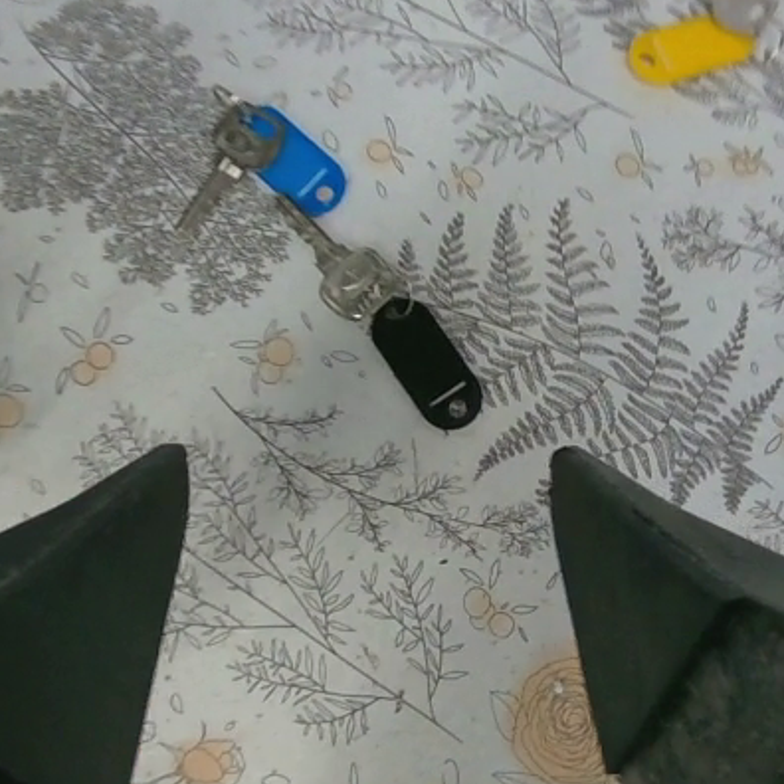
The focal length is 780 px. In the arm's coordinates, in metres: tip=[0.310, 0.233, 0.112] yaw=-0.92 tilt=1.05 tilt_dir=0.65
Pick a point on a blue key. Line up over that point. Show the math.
Blue key: at (305, 173)
Spot straight below the gripper: (375, 486)
Offset right in the picture ≈ -0.024 m
Offset up in the picture ≈ 0.107 m
Picture right, in the arm's axes = (cos(yaw), sin(yaw)) = (cos(-0.92), sin(-0.92)) = (0.606, -0.796)
Picture up, in the arm's axes = (-sin(yaw), cos(yaw)) = (0.796, 0.606)
Move = offset right × picture right + offset up × picture up = -0.024 × (0.606, -0.796) + 0.107 × (0.796, 0.606) = (0.071, 0.084) m
New position = tip + move = (0.310, 0.233) + (0.071, 0.084) = (0.381, 0.317) m
Distance to move = √(0.071² + 0.084²) = 0.110 m
Lined up before moving (within 0.02 m)? 0.110 ≥ 0.02, so no
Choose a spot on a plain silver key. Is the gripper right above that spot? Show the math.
Plain silver key: at (741, 4)
Spot straight below the gripper: (375, 486)
Offset right in the picture ≈ 0.134 m
Offset up in the picture ≈ 0.172 m
Picture right, in the arm's axes = (cos(yaw), sin(yaw)) = (cos(-0.92), sin(-0.92)) = (0.606, -0.796)
Picture up, in the arm's axes = (-sin(yaw), cos(yaw)) = (0.796, 0.606)
Move = offset right × picture right + offset up × picture up = 0.134 × (0.606, -0.796) + 0.172 × (0.796, 0.606) = (0.218, -0.002) m
New position = tip + move = (0.310, 0.233) + (0.218, -0.002) = (0.528, 0.231) m
Distance to move = √(0.218² + (-0.002)²) = 0.218 m
Lined up (within 0.02 m)? 0.218 ≥ 0.02, so no
